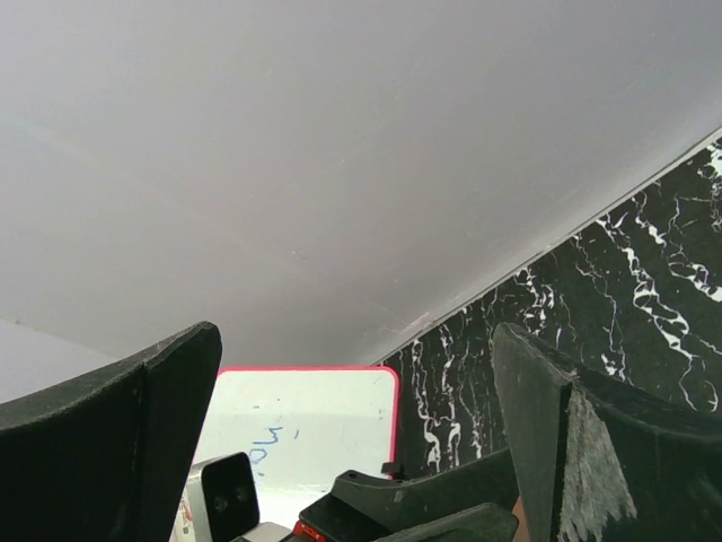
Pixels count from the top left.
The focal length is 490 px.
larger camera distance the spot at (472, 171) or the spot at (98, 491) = spot at (472, 171)
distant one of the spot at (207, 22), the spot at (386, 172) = spot at (386, 172)
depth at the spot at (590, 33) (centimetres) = 47
